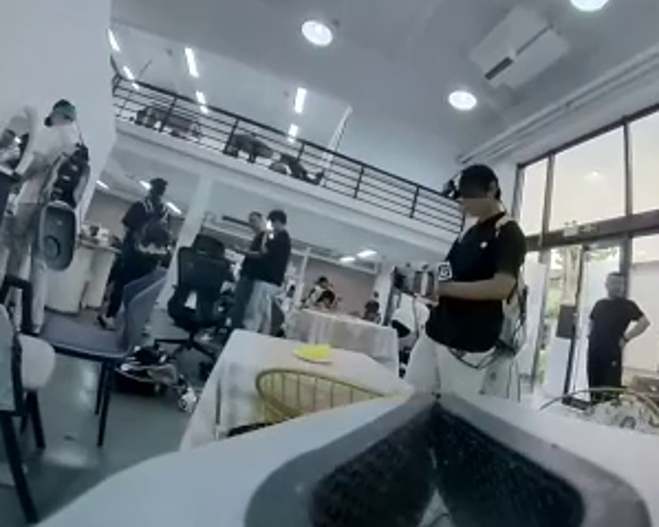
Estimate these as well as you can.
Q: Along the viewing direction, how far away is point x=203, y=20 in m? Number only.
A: 5.77
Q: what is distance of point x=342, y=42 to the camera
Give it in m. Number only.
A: 5.42
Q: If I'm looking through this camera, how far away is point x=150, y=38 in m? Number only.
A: 6.38
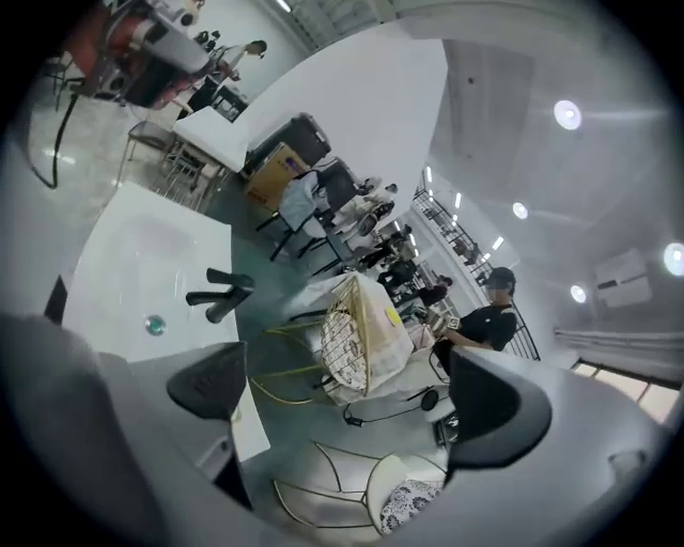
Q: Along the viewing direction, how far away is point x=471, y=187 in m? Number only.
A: 5.01
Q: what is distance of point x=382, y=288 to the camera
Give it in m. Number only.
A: 1.36
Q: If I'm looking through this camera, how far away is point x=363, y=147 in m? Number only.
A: 2.23
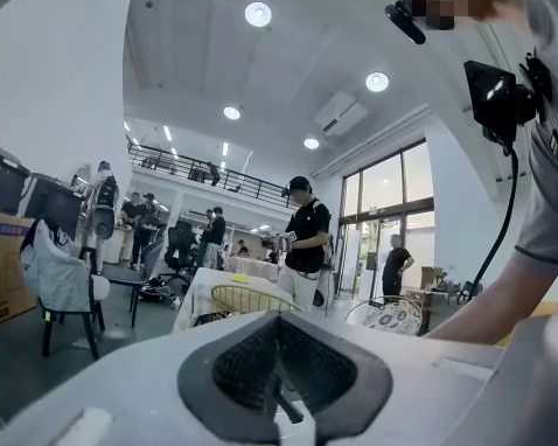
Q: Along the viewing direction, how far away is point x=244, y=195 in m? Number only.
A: 5.99
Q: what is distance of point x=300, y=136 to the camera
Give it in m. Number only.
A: 5.94
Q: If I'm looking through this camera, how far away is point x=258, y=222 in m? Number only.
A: 6.55
